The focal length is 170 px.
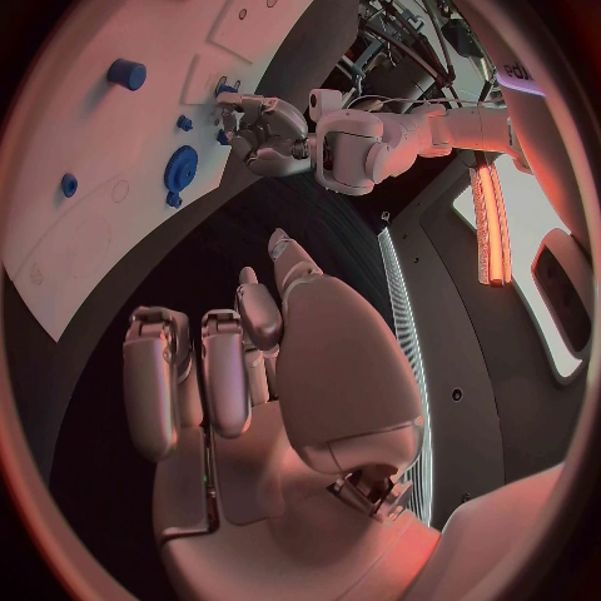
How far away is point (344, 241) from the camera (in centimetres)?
175.5

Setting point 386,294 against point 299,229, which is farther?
point 386,294

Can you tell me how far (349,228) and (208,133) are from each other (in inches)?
83.45

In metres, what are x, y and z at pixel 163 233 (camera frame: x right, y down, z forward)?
(-0.249, -0.101, 0.252)

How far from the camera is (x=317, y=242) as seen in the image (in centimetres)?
135.2

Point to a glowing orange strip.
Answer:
(492, 226)

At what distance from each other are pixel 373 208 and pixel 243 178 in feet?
9.777

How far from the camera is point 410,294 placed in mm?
1765

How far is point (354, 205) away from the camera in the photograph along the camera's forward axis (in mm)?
2790

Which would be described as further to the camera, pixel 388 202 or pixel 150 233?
pixel 388 202

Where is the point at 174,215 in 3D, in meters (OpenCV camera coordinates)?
(-0.231, -0.129, 0.260)

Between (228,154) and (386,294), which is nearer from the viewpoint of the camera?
(228,154)

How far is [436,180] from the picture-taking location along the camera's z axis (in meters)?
2.007

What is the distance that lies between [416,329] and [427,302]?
0.919 ft

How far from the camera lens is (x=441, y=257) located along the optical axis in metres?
1.523

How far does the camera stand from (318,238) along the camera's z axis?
138.4 centimetres

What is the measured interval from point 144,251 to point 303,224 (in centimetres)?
122.7

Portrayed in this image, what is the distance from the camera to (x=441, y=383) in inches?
40.98
